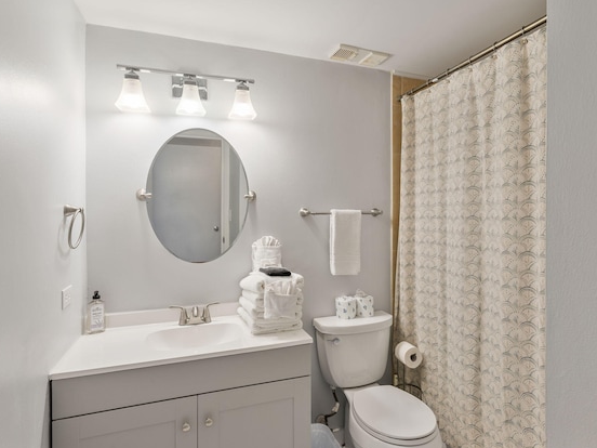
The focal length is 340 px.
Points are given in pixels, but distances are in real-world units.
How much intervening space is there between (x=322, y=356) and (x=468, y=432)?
32.2 inches

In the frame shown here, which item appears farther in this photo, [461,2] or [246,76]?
[246,76]

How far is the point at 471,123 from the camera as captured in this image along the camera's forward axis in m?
1.65

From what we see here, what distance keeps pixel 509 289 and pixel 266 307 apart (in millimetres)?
1073

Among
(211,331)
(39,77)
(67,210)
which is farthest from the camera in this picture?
(211,331)

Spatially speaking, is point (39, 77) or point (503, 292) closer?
point (39, 77)

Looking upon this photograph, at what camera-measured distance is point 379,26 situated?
1.67 m

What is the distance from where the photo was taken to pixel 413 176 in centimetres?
211

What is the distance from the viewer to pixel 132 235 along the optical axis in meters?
1.76

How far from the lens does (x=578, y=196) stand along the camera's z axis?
18.6 inches

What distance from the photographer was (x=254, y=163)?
6.35 ft

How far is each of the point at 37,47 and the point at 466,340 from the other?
2114 mm

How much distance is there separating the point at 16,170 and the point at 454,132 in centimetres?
182

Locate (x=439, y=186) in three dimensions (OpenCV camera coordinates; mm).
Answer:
(791, -209, 1857)

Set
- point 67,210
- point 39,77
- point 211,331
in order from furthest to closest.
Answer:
point 211,331
point 67,210
point 39,77

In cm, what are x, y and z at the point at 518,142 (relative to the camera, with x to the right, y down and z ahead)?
(92, -34, 137)

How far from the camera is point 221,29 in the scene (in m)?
1.72

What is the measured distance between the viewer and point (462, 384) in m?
1.68

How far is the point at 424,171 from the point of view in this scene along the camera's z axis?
1980 mm

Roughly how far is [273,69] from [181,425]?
1.83m

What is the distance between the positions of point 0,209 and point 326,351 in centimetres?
158

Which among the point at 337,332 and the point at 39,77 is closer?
the point at 39,77

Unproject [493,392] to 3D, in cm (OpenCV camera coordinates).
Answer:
(89, 76, 149)
